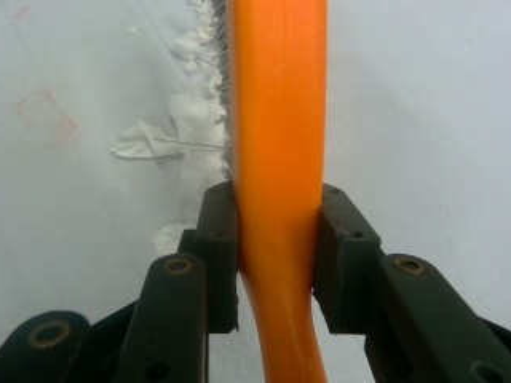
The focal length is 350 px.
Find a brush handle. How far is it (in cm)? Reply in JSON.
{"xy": [277, 27], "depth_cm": 7.8}
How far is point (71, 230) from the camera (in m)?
0.221
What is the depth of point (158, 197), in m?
0.227
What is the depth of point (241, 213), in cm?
9.0
